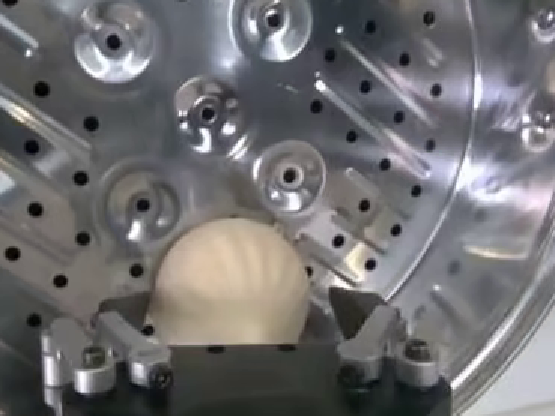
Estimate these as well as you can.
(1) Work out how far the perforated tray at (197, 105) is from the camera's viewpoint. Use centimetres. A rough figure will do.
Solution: Roughly 22 centimetres.
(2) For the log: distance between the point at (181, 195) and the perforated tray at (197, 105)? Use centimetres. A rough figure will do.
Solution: Roughly 4 centimetres.
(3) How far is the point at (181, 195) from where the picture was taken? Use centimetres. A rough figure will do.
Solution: Roughly 23 centimetres.
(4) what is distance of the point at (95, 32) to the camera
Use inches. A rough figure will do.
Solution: Roughly 8 inches.
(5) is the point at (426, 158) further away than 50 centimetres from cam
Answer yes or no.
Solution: No.
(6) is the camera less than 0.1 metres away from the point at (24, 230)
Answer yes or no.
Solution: No.
